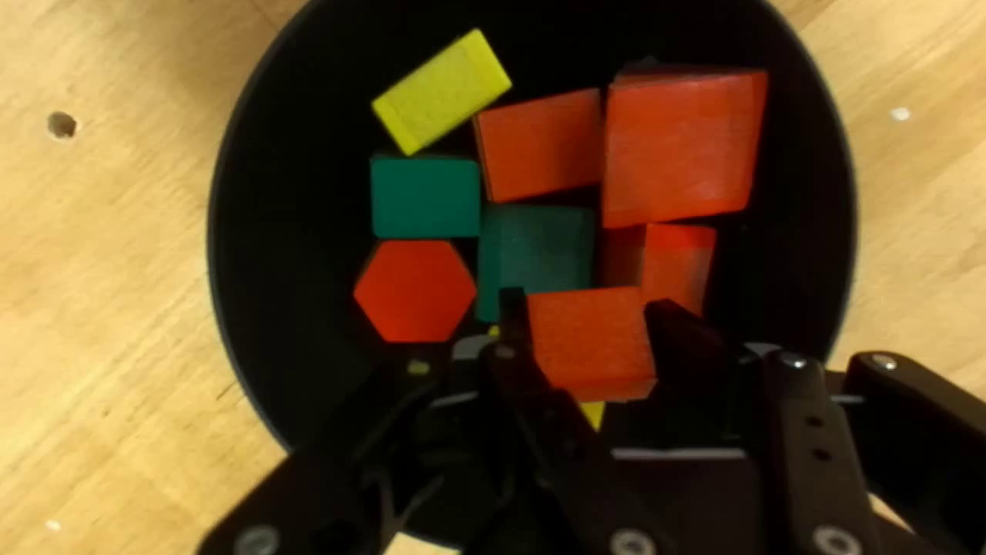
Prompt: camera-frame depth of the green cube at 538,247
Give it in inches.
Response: Roughly 7.2 in.

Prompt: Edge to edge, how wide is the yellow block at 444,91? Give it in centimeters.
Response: Looks like 1.9 cm.

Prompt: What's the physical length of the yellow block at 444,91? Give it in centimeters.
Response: Approximately 3.7 cm.

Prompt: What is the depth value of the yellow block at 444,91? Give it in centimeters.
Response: That's 15.9 cm.

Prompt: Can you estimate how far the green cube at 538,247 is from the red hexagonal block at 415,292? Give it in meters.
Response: It's about 0.042 m.

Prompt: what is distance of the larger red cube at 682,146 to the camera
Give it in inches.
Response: 6.2 in from the camera.

